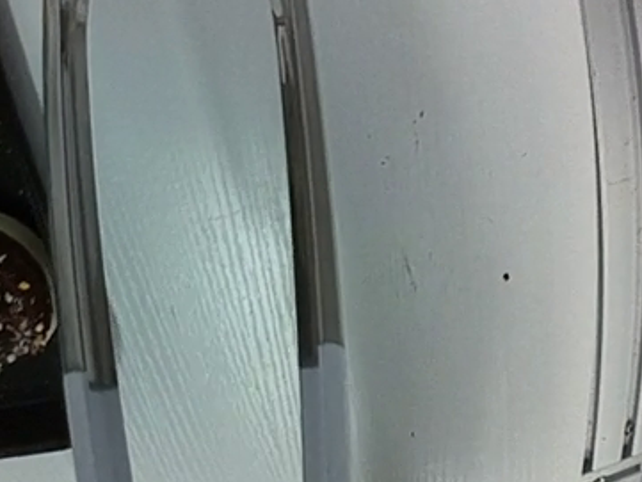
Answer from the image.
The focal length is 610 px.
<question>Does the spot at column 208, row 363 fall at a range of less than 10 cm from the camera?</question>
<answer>Nope.</answer>
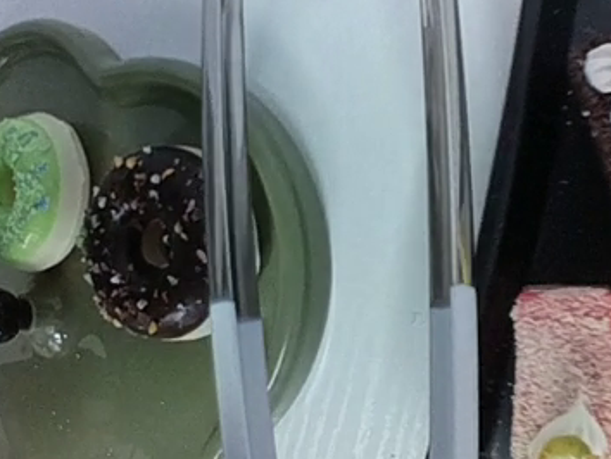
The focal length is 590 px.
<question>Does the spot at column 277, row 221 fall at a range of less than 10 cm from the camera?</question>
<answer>Nope.</answer>
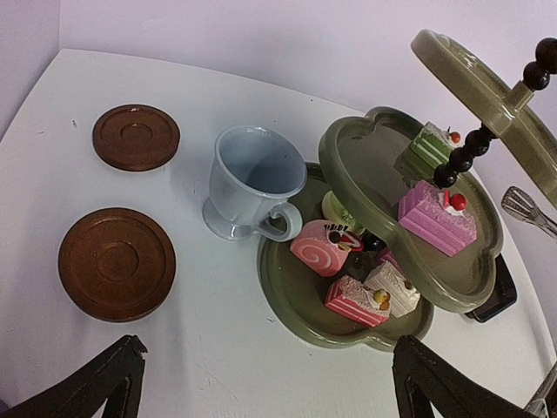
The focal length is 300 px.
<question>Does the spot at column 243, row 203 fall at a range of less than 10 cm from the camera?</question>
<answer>Nope.</answer>
